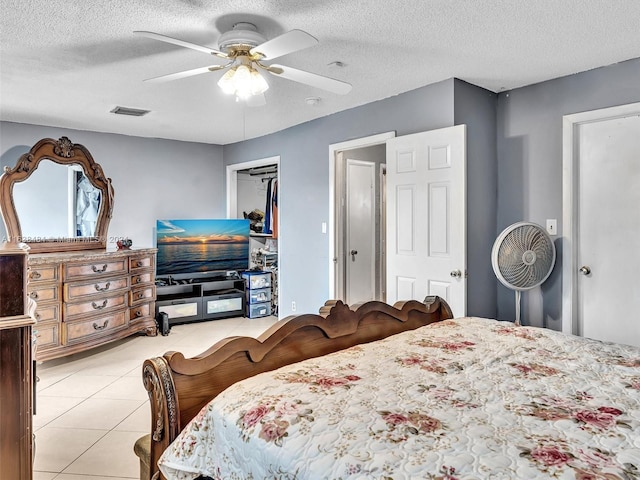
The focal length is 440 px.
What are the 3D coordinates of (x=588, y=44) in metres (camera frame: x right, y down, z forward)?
(1.63, -1.19, 2.69)

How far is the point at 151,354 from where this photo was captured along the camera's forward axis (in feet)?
13.6

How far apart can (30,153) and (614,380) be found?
4736 millimetres

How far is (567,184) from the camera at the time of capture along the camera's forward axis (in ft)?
10.6

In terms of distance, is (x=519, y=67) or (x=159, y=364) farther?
(x=519, y=67)

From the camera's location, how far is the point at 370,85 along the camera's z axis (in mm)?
3488

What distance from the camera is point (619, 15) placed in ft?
7.63

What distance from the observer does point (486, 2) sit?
218 cm

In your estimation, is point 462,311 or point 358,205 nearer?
point 462,311

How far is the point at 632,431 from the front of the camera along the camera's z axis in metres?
1.11

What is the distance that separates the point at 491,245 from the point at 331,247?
155 centimetres

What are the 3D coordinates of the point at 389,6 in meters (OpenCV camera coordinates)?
(0.35, -1.16, 2.21)

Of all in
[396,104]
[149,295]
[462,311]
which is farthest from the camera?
[149,295]

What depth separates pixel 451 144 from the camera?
3.20m

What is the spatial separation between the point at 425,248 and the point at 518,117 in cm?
131

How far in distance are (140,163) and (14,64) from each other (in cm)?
257

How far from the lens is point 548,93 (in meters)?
3.37

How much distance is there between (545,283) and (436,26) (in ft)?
6.88

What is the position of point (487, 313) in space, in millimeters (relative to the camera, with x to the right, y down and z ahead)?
(1355, 595, 3592)

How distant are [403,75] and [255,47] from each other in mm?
1390

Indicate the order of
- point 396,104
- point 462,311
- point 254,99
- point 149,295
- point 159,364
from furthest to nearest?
point 149,295 → point 396,104 → point 462,311 → point 254,99 → point 159,364

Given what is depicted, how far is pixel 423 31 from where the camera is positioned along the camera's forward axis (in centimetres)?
250

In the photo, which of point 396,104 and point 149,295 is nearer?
point 396,104
